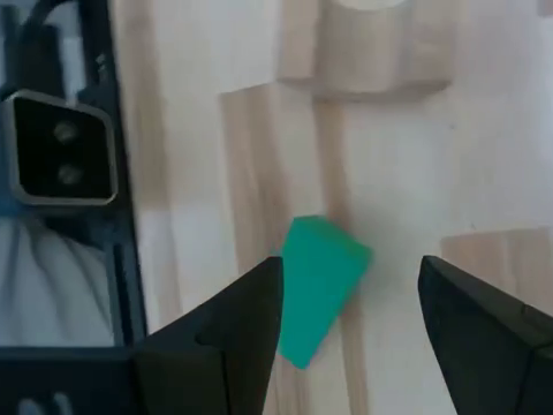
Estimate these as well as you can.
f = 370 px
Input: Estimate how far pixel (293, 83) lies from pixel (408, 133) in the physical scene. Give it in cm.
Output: Just about 4.7 cm.
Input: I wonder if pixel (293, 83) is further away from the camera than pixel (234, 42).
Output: No
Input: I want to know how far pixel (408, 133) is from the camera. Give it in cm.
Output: Pixel (408, 133) sits about 13.5 cm away.
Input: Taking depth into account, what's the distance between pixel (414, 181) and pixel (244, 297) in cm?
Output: I get 8.6 cm.
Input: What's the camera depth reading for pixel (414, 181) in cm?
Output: Close to 13.4 cm.
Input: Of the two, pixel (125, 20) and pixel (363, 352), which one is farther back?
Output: Pixel (125, 20) is farther.
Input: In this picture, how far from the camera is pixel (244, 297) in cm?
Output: Close to 7.7 cm.
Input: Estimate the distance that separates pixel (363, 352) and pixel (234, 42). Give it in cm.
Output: My estimate is 14.1 cm.
